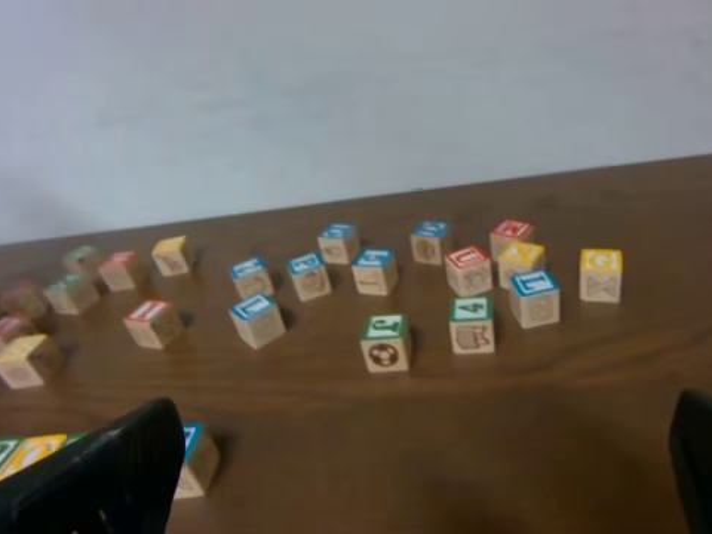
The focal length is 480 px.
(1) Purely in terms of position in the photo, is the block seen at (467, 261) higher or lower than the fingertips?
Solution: higher
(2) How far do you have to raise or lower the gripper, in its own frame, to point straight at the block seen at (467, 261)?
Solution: down by 93 millimeters
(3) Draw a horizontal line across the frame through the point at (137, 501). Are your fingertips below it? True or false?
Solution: false
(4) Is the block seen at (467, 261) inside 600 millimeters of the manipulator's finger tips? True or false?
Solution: true
